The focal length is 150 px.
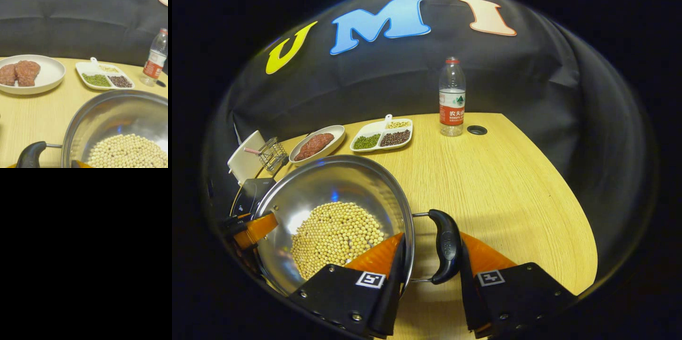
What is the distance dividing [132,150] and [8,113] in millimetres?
255

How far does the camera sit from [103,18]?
493 mm

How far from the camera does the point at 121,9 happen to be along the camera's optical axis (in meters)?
0.485

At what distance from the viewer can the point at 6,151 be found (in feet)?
0.602

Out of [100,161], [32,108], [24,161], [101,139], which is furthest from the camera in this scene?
[32,108]

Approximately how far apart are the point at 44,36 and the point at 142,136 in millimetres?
470

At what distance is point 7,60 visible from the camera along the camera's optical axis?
41.4 cm

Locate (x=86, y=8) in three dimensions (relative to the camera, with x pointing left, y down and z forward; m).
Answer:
(-0.029, -0.310, 0.465)

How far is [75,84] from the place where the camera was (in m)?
0.408

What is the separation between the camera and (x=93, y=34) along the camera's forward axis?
20.58 inches

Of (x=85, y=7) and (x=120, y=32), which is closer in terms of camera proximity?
(x=85, y=7)

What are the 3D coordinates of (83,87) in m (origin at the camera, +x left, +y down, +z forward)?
(0.002, 0.010, 0.401)

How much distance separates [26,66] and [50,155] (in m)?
0.305

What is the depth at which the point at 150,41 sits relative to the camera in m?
0.590

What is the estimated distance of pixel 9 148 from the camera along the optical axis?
19.0 centimetres

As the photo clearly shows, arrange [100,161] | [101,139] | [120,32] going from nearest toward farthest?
[100,161]
[101,139]
[120,32]

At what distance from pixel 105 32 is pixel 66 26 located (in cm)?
14.7

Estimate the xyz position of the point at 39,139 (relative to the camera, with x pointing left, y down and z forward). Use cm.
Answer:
(7.4, 10.8, 22.4)

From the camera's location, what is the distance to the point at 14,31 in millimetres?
452

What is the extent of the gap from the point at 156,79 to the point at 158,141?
299 mm

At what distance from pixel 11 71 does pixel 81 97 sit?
0.220 meters

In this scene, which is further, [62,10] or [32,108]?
[62,10]
